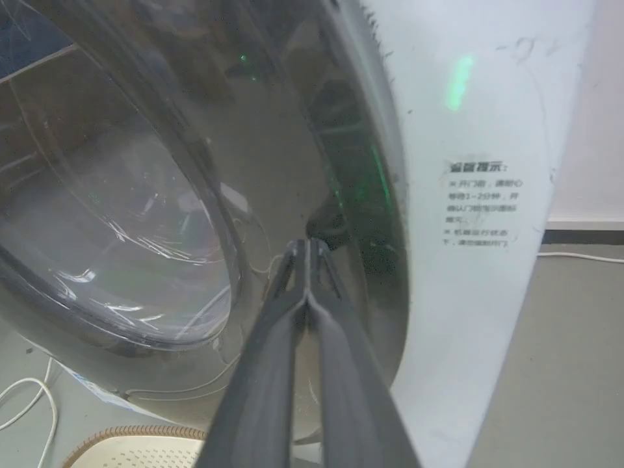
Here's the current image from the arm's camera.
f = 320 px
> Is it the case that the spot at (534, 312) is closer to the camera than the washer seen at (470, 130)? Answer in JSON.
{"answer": false}
